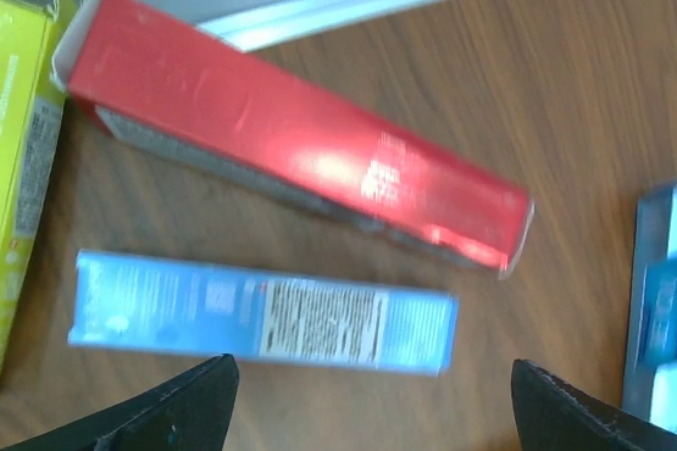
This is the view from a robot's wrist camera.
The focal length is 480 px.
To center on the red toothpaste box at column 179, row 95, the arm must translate left.
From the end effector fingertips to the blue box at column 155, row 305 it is 0.104 m.
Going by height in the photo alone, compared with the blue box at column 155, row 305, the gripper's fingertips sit lower.
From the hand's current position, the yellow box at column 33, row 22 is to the left.
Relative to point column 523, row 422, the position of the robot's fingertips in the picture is higher.
